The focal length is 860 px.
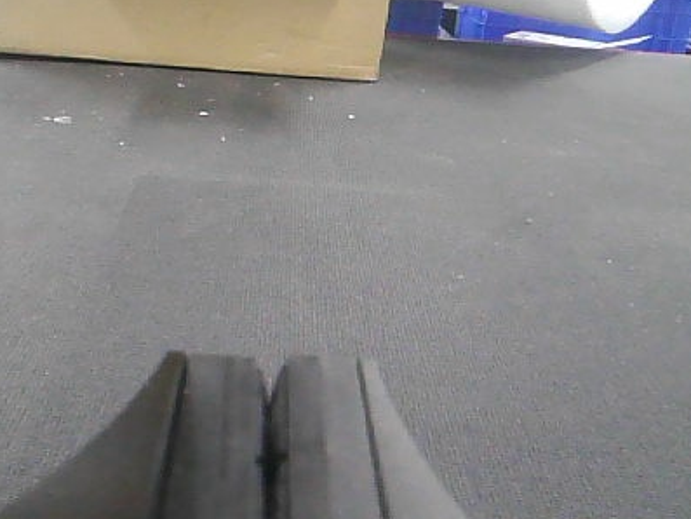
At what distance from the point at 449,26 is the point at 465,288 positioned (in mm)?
984

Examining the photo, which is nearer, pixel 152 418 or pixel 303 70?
pixel 152 418

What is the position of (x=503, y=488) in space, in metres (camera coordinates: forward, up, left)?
(0.340, -0.086, -0.059)

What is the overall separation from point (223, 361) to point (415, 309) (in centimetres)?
36.5

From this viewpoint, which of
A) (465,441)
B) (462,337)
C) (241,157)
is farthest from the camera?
(241,157)

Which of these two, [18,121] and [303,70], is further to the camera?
[303,70]

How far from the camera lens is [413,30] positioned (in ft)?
4.47

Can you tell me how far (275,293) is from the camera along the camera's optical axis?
46.7 centimetres

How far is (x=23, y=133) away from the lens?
67.1 centimetres

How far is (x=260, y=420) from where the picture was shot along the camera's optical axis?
0.326 feet

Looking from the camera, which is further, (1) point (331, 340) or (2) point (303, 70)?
(2) point (303, 70)

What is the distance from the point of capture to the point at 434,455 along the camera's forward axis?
348mm

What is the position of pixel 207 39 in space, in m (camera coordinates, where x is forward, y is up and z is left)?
(0.933, 0.243, 0.150)

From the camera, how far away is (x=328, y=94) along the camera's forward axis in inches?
35.42

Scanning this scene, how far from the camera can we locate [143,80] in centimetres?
87.0

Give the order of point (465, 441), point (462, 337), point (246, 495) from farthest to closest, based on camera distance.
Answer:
point (462, 337) → point (465, 441) → point (246, 495)

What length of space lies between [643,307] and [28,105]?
1.753 feet

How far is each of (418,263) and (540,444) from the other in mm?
178

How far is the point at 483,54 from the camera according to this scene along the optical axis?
3.935 ft

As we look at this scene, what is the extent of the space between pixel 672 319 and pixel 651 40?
1260mm

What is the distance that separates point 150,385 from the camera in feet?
0.34

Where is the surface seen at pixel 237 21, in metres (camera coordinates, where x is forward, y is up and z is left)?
(0.932, 0.261, 0.117)

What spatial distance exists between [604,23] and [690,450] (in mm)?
912
